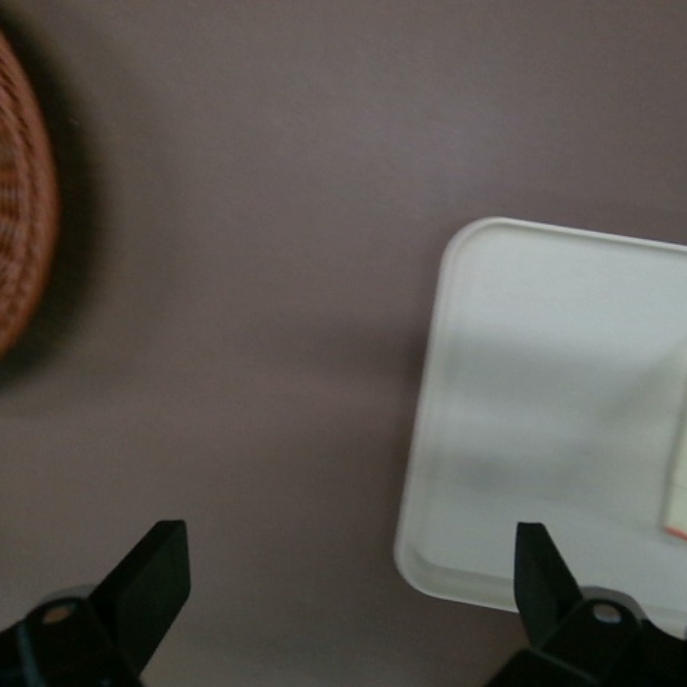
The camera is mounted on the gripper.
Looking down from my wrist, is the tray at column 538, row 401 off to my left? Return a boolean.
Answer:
false
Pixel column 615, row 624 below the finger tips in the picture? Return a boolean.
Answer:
true
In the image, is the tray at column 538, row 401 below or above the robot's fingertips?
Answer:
above
